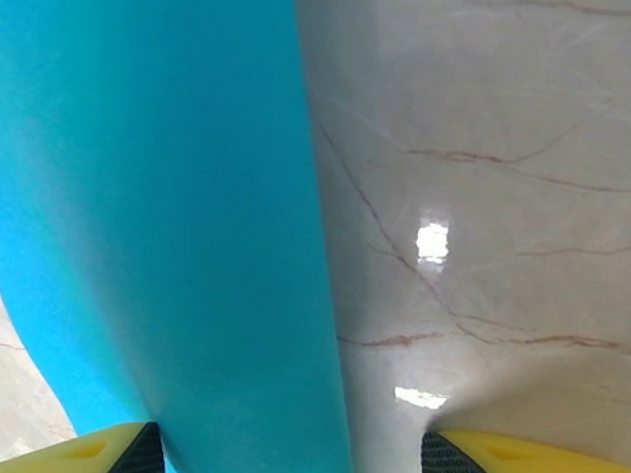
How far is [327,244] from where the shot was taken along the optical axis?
77 mm

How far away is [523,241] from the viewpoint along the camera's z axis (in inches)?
2.61

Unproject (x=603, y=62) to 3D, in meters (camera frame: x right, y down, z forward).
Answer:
(0.029, -0.017, 0.054)

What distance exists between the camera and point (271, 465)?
0.094 metres

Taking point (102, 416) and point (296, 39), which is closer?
point (296, 39)

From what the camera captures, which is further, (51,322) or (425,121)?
(51,322)

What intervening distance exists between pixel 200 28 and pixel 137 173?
0.024m

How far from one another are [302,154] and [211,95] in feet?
0.045

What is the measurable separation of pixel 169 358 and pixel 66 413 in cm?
6.3

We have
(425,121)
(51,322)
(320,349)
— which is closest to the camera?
(425,121)

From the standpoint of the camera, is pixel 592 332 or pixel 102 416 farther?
pixel 102 416

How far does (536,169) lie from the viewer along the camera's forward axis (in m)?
0.061

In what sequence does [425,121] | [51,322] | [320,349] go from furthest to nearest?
1. [51,322]
2. [320,349]
3. [425,121]

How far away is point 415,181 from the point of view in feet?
0.222

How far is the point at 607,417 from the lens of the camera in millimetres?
75

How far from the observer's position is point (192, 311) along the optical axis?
0.271 ft

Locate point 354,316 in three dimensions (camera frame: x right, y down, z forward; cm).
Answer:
(0.6, 1.3, 8.2)

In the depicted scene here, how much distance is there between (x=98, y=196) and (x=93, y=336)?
36 millimetres

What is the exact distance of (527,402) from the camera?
0.258 feet

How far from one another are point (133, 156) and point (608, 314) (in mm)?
67

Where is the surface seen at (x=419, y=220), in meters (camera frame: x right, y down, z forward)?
(0.014, -0.002, 0.070)

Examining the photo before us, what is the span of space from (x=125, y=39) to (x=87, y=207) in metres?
0.030

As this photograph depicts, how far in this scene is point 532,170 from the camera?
6.2 cm
